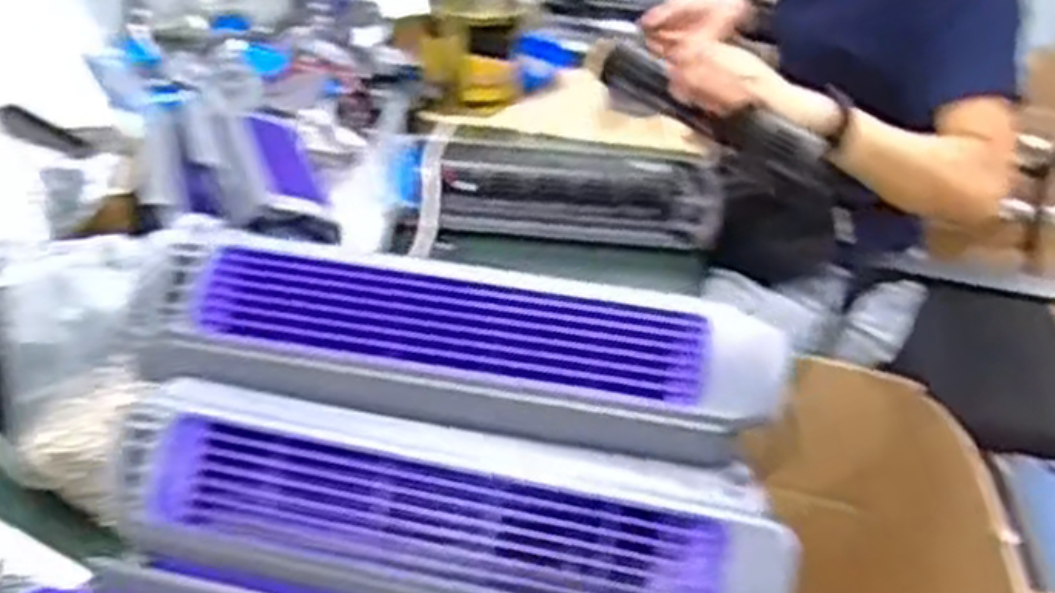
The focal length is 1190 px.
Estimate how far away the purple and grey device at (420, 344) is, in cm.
59.7
